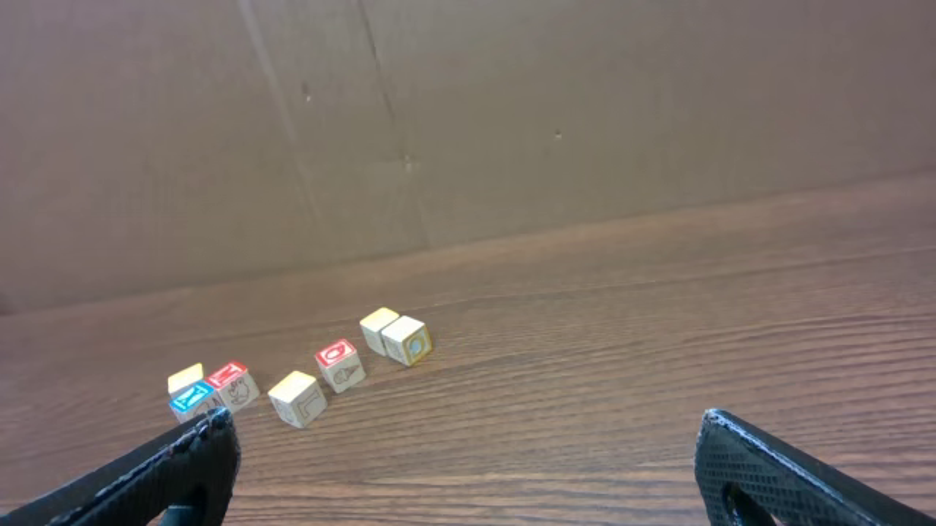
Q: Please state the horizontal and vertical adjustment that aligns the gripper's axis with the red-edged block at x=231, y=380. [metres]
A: Left: 0.207 m; down: 0.199 m.
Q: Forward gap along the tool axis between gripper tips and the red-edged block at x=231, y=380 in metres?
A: 0.262 m.
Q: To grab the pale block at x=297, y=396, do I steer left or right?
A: Left.
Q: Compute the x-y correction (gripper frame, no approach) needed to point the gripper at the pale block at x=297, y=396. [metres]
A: Left: 0.134 m; down: 0.185 m.
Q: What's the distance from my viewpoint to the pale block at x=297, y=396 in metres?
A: 0.378 m.
